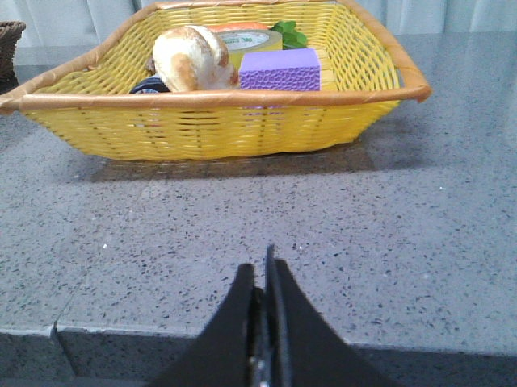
The TCP must translate sideways to align with the purple block at column 280, row 70, by 1.3 cm to the right.
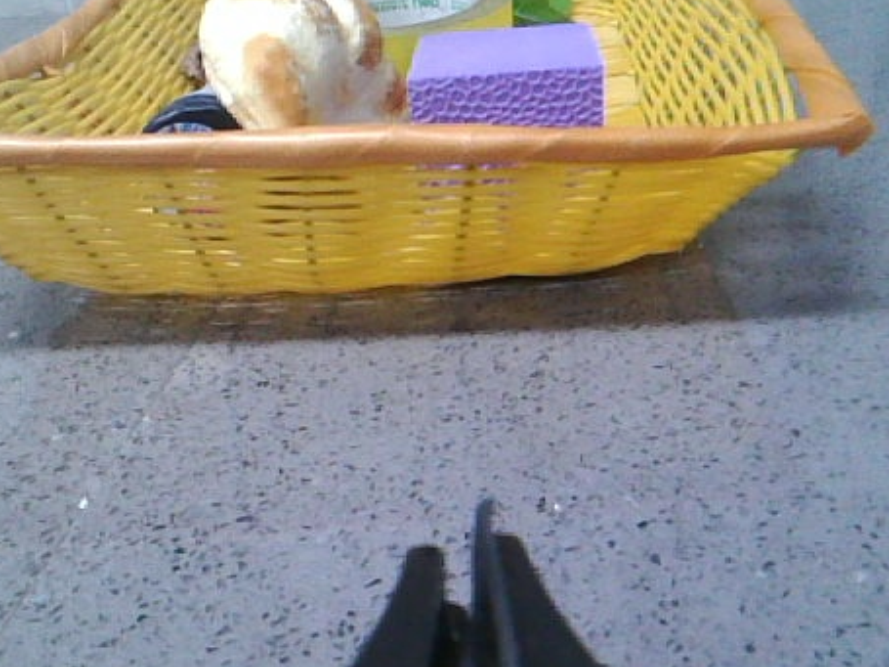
The TCP must translate sideways to align with the yellow basket at column 340, row 222, by 3.6 cm to the left.
